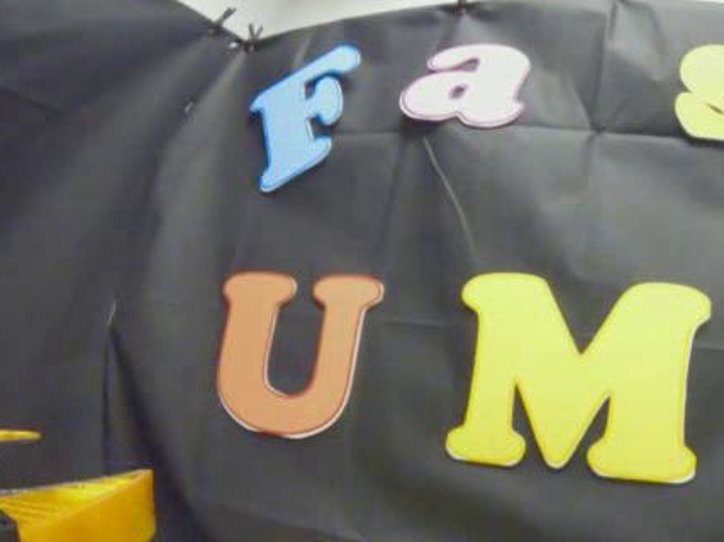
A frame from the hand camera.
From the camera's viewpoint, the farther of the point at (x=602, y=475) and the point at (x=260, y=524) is the point at (x=260, y=524).
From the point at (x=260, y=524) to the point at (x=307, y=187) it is 667 mm.
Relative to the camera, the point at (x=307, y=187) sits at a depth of 1013 mm.
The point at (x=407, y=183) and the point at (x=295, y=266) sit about 245 mm from each other.
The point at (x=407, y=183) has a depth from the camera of 920 mm.
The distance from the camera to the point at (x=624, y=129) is 815 mm.
